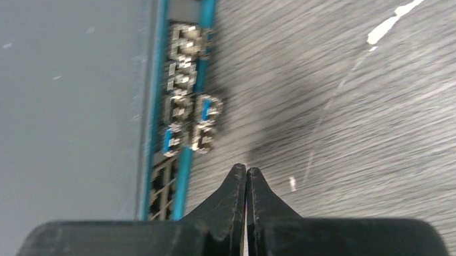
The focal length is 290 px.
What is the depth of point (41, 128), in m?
0.136
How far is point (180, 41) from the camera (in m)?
0.118
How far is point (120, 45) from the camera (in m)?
0.113
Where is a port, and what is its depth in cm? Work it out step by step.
Position in the image: (208, 103)
Opposite edges: (206, 124), (210, 95)
Size in the image = √((210 − 206)² + (124 − 95)²) = 29 px
True size ≈ 1.4 cm
Distance = focal length × true size ÷ size in the image = 290 × 1.4 ÷ 29 = 14.0 cm
